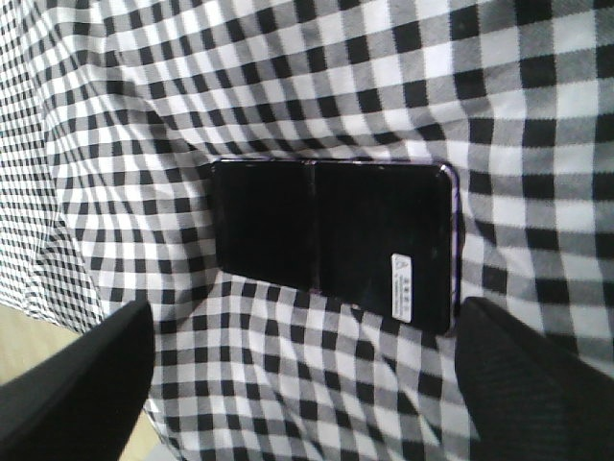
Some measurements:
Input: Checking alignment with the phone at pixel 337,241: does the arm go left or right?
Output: right
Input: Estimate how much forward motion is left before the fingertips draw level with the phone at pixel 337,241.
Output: about 12.8cm
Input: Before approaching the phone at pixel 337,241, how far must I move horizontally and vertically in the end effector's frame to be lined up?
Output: right 1.5cm, down 3.1cm
